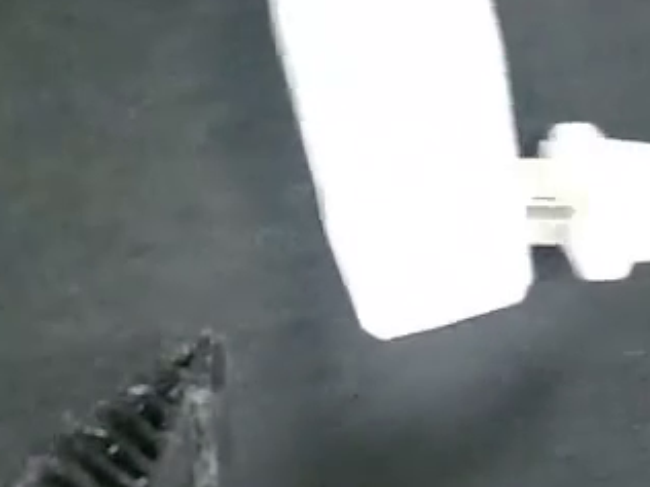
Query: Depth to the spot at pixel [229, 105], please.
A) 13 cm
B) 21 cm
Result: A)
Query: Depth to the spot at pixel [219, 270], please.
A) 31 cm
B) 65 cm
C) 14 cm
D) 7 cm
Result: C)
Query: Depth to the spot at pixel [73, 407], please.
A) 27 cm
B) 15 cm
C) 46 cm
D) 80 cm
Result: B)
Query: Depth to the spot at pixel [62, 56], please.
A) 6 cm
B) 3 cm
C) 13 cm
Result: C)
